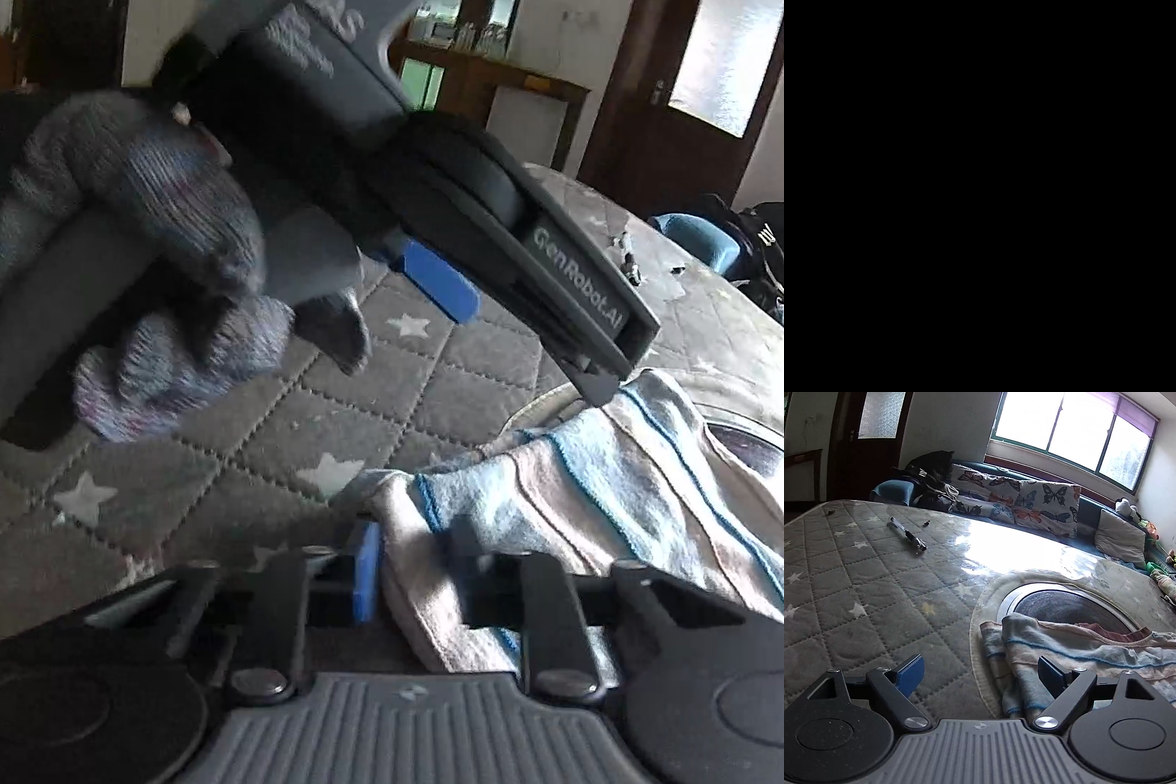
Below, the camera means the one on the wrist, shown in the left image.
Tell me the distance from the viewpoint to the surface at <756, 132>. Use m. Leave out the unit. 1.566
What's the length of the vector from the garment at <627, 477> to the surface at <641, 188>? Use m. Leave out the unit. 2.562
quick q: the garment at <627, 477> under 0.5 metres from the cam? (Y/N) Y
